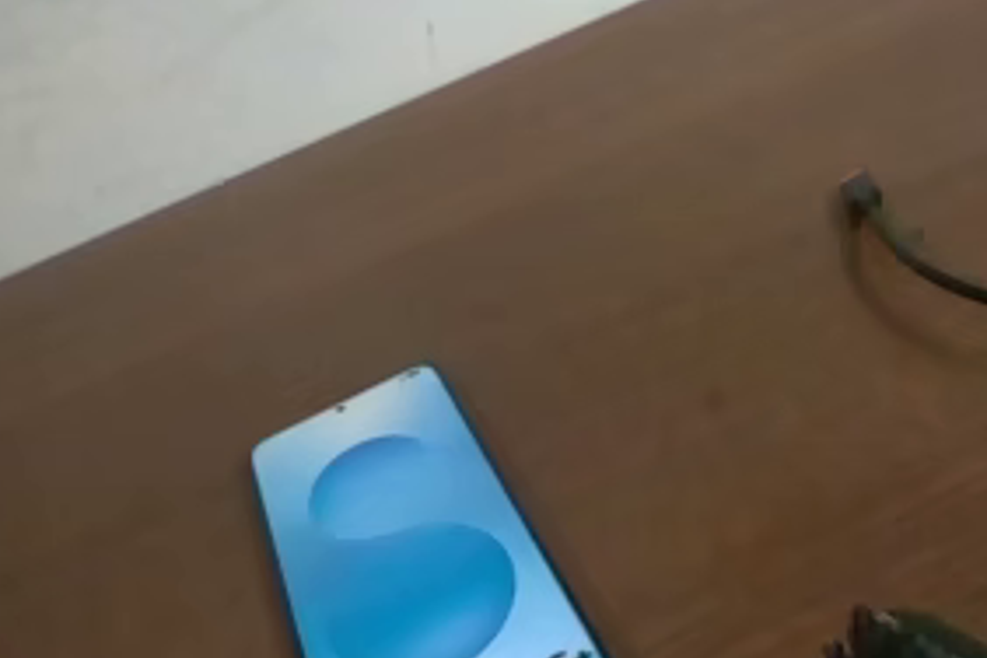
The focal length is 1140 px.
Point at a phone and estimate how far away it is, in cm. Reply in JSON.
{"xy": [449, 645], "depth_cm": 30.1}
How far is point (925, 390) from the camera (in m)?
0.33
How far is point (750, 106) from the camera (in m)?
0.49
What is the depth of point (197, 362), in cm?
48.9
